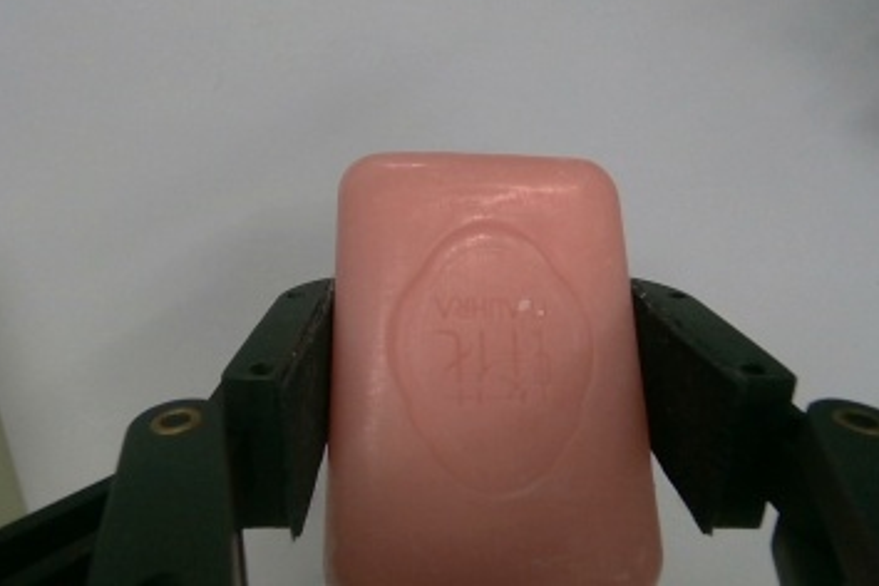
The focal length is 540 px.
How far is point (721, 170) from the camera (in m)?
0.203
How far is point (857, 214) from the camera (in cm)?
19.8
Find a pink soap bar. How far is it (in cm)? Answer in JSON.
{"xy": [490, 485], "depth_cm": 7.1}
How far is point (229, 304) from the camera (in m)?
0.171
